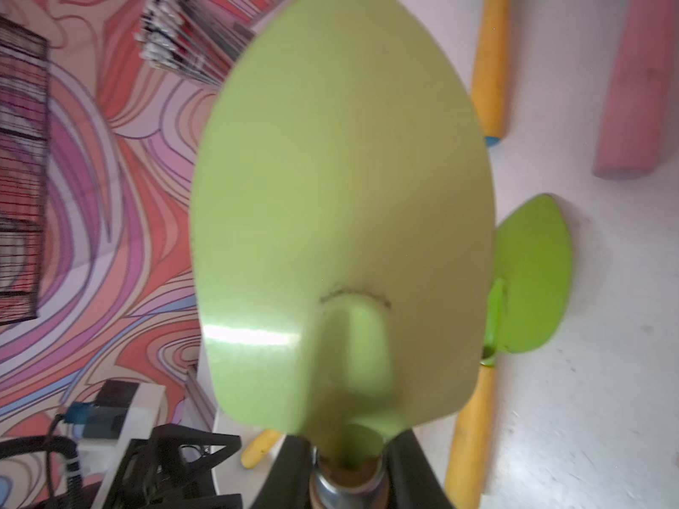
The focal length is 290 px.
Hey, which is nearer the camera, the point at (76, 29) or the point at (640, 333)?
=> The nearer one is the point at (640, 333).
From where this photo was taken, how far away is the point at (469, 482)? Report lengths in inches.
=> 7.7 inches or so.
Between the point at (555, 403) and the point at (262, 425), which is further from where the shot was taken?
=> The point at (555, 403), by depth.
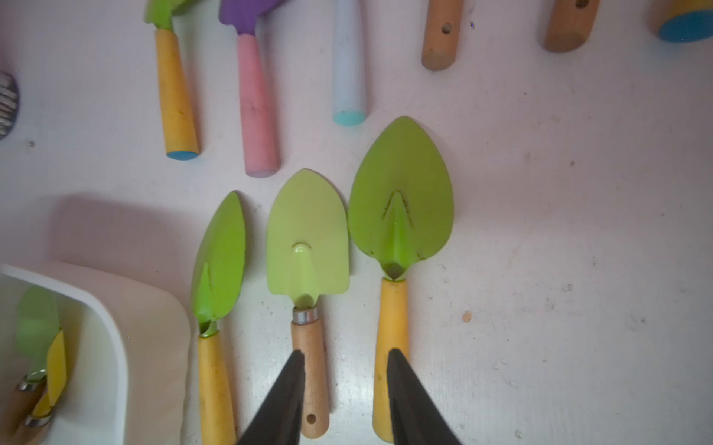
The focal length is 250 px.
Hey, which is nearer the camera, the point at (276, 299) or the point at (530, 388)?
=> The nearer one is the point at (530, 388).
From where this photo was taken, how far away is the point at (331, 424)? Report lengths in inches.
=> 7.9 inches or so.
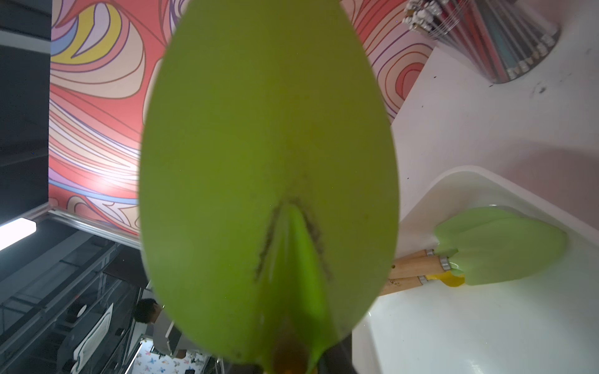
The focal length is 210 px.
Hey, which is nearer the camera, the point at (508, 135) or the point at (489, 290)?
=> The nearer one is the point at (489, 290).
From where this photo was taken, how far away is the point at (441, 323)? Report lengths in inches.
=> 11.4 inches or so.
